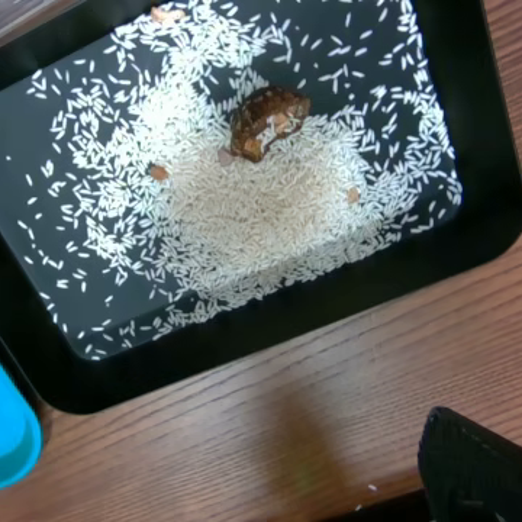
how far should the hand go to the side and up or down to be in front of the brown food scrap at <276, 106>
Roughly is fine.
39 millimetres right, 44 millimetres up.
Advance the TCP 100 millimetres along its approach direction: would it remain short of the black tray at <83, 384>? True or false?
True.
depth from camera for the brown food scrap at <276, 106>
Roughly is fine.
225 millimetres.
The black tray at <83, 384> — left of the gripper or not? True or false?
True.
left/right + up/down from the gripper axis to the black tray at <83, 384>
69 millimetres left, 119 millimetres down.
